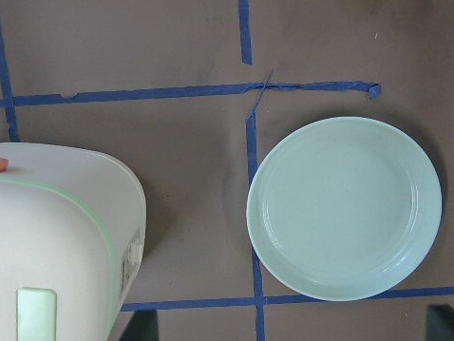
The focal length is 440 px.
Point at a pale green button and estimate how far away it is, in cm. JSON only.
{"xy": [36, 304], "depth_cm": 29.2}
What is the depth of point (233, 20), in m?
0.43
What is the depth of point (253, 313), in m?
0.50
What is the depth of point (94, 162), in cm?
39.6
